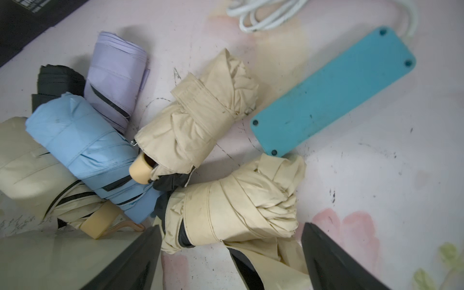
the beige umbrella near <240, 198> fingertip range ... 6.0cm
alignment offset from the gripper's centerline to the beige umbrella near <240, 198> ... 0.9cm right, 2.6cm down
